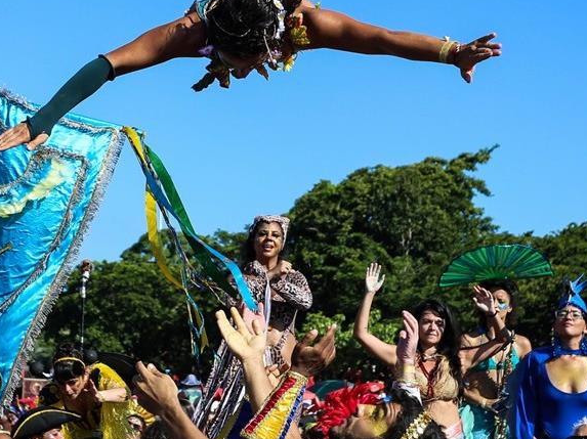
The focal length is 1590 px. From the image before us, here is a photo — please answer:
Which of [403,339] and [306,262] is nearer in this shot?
[403,339]

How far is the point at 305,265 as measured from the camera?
29.9 meters

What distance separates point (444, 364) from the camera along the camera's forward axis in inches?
330

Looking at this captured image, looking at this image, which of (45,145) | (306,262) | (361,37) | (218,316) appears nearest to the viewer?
(218,316)

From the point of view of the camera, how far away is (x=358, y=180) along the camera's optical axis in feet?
111

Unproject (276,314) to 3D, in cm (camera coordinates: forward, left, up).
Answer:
(802, 9, -48)

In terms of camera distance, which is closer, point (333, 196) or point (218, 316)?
point (218, 316)

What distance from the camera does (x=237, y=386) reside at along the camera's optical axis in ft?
23.8

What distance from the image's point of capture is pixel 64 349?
761 centimetres

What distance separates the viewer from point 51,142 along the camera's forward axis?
7.77m

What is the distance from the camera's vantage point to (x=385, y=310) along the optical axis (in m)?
28.3

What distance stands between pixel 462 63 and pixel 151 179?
182 centimetres

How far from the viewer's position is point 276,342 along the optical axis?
777 cm

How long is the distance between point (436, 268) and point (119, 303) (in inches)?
449

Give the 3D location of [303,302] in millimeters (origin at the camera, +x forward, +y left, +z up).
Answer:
(7928, -50, -410)

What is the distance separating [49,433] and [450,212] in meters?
27.8

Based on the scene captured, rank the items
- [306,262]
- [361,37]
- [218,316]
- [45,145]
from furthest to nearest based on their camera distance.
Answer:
[306,262] → [45,145] → [361,37] → [218,316]

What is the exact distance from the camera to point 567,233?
32.8m

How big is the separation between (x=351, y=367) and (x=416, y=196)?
9.29 metres

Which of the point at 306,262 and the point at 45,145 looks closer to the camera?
the point at 45,145

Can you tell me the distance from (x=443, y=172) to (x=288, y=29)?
28.7 meters

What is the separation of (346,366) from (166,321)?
46.3ft

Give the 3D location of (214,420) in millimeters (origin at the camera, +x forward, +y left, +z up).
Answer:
(7229, 358, -906)
